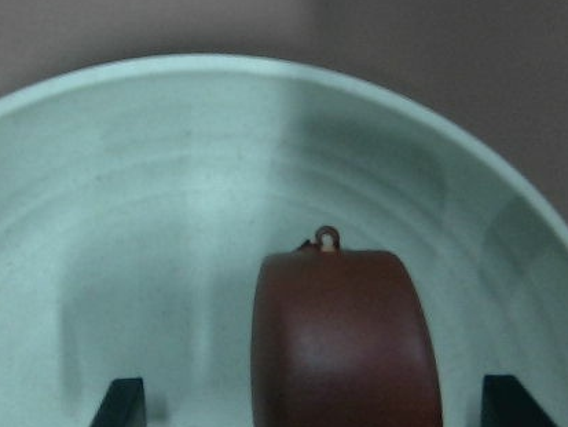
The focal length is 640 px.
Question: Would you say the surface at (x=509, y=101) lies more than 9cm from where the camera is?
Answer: Yep.

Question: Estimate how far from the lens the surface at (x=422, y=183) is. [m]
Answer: 0.149m.

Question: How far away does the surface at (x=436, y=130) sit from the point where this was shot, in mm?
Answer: 135mm.

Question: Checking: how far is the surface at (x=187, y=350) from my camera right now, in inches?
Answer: 6.3in.

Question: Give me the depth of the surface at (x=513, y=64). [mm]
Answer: 160mm.

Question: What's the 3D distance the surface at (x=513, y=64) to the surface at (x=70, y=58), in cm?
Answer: 11.0cm.

